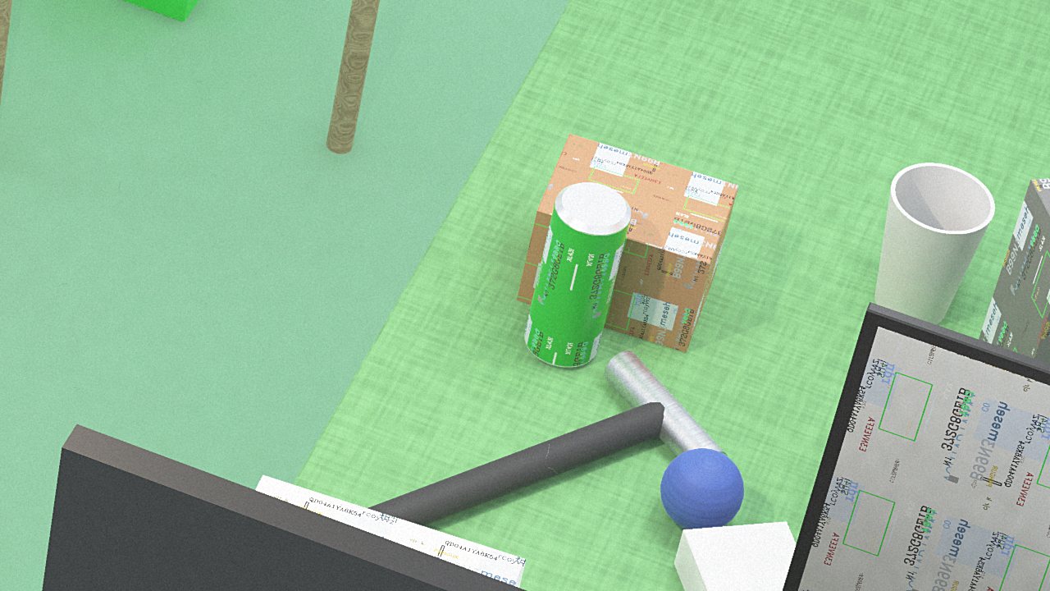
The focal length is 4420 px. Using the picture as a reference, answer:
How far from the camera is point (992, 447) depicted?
97.72 inches

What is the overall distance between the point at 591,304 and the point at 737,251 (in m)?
0.203

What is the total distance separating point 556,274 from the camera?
3048 millimetres

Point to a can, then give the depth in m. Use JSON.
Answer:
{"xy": [577, 274], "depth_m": 3.039}

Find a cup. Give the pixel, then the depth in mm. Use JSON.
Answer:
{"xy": [930, 238], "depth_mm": 3126}

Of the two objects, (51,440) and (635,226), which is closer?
(635,226)

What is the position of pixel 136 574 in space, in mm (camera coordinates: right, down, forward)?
(-208, 150, 2368)

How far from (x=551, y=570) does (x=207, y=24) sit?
6.213 feet

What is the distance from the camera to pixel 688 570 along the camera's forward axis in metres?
2.951

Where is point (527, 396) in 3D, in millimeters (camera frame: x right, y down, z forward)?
(2, 70, 3075)

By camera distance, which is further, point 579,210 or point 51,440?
point 51,440

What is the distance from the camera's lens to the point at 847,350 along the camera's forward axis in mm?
3167

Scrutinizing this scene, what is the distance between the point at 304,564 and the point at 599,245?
0.741 meters

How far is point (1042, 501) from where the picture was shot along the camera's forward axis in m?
2.495

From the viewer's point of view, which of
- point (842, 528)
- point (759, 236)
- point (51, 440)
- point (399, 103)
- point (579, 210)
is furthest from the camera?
point (399, 103)

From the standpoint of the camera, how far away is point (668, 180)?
313.6 centimetres

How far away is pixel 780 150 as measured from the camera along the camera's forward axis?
3.320 metres

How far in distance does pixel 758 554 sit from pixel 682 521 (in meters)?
0.062

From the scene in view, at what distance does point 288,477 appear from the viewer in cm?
426.8
